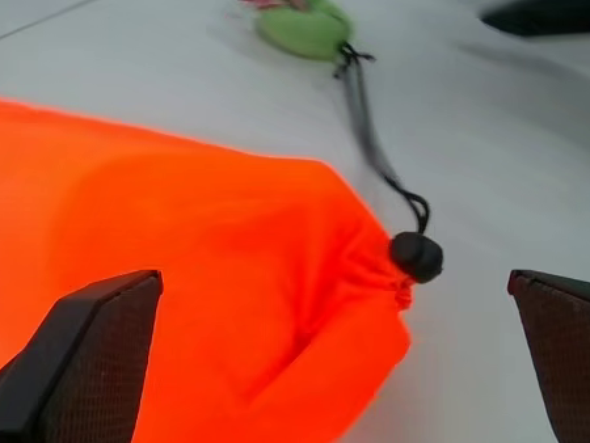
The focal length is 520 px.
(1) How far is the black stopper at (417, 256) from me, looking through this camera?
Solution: 15.2cm
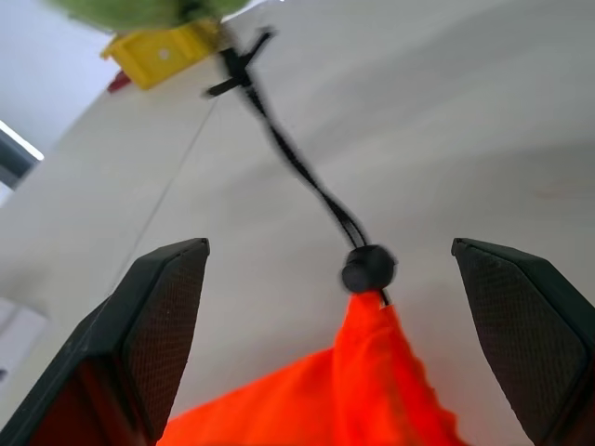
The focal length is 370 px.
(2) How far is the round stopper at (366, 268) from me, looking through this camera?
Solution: 11.8cm
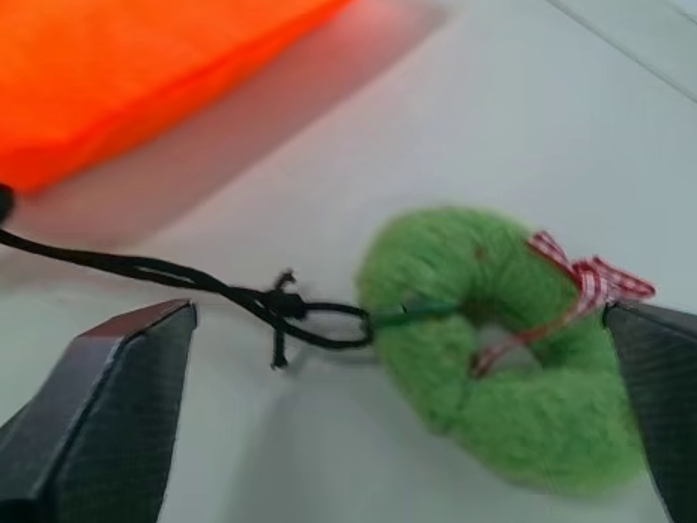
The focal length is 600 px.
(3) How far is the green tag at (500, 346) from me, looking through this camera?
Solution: 14.2cm
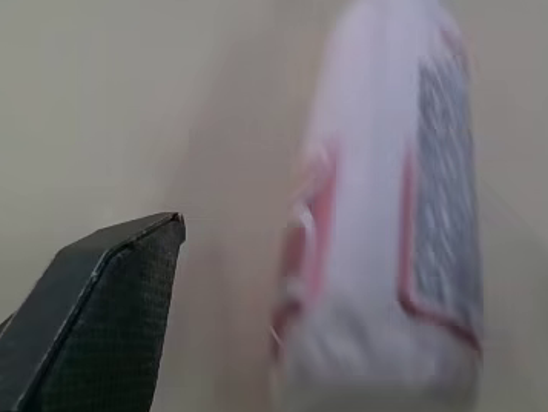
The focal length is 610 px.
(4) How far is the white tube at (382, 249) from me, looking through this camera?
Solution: 9.1cm
